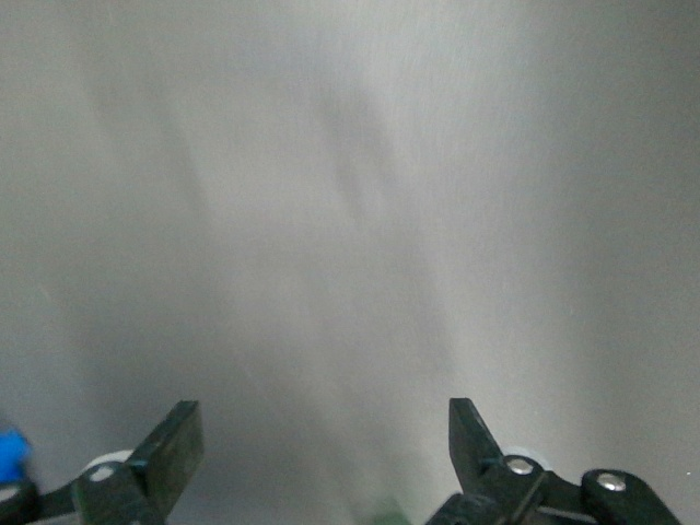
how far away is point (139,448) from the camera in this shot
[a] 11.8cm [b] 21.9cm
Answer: a
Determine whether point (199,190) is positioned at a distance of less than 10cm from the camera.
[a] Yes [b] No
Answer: b
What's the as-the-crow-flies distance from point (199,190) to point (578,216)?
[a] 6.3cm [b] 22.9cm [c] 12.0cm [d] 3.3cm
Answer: b
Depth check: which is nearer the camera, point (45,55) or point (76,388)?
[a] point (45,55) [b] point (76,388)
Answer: a
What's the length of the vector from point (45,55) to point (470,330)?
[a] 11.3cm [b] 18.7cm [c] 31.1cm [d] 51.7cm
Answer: c
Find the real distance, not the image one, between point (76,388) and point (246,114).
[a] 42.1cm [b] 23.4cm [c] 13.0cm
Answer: b
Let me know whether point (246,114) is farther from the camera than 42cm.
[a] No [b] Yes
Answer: a
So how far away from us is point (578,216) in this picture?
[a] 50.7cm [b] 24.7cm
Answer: b
